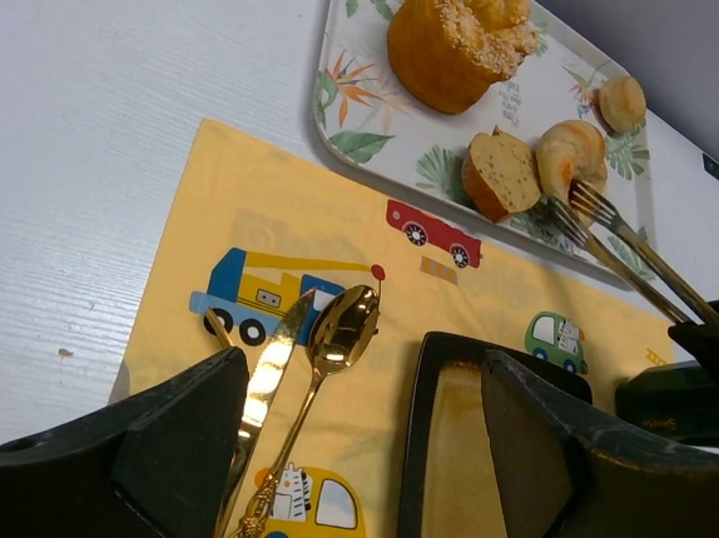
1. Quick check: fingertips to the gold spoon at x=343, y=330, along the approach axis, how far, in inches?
It's 4.5 in.
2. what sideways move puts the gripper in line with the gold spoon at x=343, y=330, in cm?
From here, 2.0 cm left.
